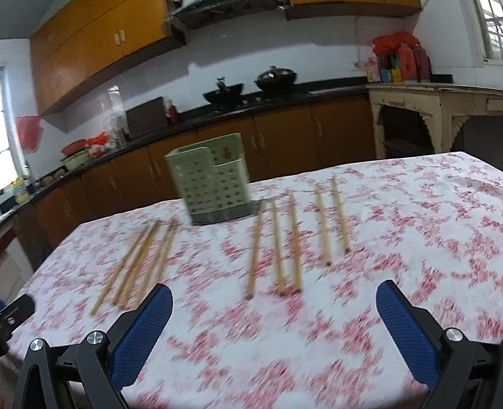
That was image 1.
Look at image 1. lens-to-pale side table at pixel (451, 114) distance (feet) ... 2
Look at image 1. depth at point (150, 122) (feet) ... 7
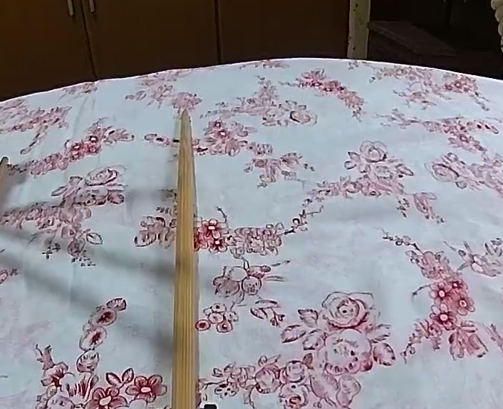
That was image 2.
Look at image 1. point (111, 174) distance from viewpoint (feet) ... 6
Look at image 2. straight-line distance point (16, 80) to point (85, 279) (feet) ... 4
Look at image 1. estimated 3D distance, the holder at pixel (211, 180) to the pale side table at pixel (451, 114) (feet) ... 3
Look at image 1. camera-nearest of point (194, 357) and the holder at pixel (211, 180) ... point (194, 357)
